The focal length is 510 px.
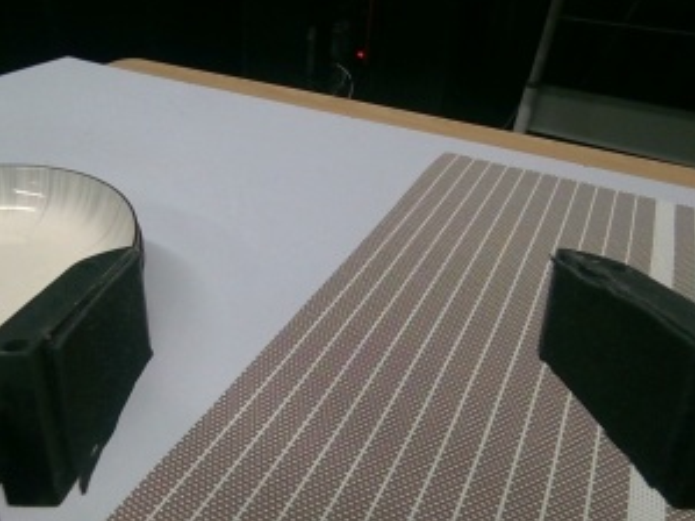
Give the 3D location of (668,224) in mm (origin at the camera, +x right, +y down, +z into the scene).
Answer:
(201, -23, 336)

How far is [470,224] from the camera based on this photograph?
1.071 ft

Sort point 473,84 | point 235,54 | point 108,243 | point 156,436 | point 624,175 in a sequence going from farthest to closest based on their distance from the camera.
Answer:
point 473,84, point 235,54, point 624,175, point 108,243, point 156,436

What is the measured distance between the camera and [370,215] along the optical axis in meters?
0.33

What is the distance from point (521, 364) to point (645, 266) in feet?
0.39

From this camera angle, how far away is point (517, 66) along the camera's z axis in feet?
5.26

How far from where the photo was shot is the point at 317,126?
1.481 ft

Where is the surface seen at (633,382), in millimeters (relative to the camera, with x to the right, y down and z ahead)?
(43, 18, 80)

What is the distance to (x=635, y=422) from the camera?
0.08 m

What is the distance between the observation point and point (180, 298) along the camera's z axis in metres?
0.26

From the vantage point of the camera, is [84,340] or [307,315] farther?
[307,315]

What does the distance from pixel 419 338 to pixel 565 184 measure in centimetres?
20.4

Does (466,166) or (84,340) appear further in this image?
(466,166)

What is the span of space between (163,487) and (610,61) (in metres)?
1.66

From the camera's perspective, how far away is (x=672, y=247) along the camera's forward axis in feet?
1.03

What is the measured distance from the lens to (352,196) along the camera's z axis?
35.2 cm

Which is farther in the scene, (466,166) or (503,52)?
(503,52)

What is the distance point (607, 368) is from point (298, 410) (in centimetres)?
14.2

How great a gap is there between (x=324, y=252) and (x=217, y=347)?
9.2 centimetres

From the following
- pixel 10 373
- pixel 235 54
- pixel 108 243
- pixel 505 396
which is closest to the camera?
pixel 10 373

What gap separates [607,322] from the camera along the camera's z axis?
0.278 ft

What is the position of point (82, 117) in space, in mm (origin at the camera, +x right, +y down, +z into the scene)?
(-246, -133, 448)

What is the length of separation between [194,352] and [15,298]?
0.10 metres
